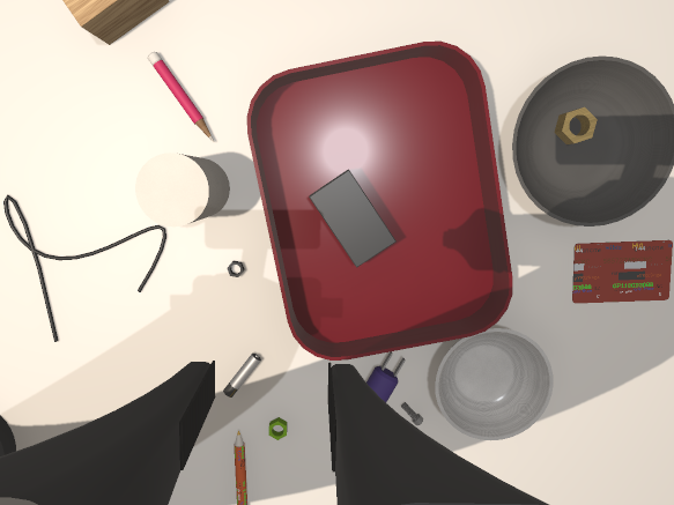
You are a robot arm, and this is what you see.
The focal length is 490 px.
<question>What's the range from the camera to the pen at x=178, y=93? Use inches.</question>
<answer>Maybe 15.8 in.</answer>
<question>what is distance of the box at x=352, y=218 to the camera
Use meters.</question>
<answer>The camera is 0.396 m from the box at x=352, y=218.</answer>
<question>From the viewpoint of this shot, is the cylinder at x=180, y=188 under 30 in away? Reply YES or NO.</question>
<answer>YES.</answer>
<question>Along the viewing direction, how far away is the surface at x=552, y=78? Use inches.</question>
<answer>The camera is 15.2 in from the surface at x=552, y=78.</answer>
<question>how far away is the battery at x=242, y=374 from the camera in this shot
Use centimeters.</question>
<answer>The camera is 43.7 cm from the battery at x=242, y=374.</answer>
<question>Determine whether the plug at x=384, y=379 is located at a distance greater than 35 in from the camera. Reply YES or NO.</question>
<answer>NO.</answer>
